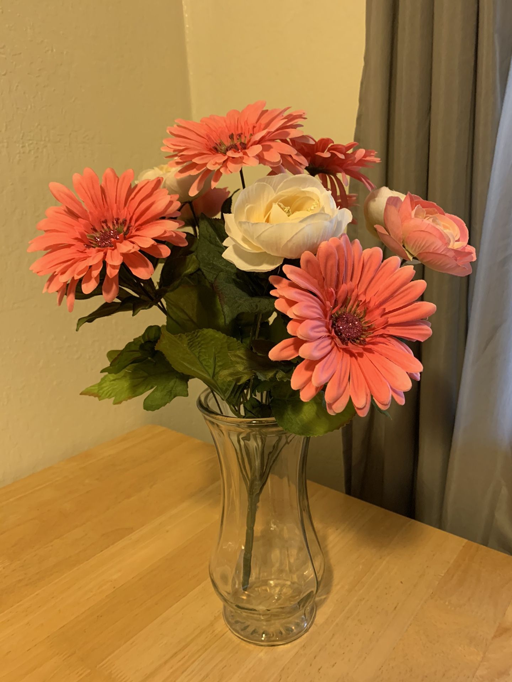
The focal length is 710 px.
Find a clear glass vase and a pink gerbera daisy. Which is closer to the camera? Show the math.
Clear glass vase: at (263, 530), depth ≈ 69.4 cm
Pink gerbera daisy: at (351, 324), depth ≈ 53.0 cm
Compare the depths: 53.0 < 69.4
Closer to the camera: pink gerbera daisy
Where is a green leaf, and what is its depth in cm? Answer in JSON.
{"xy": [142, 384], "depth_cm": 64.8}
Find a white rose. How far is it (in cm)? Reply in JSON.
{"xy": [281, 221], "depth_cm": 53.6}
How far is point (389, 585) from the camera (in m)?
0.794
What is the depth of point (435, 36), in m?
0.816
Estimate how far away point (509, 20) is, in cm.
79.3
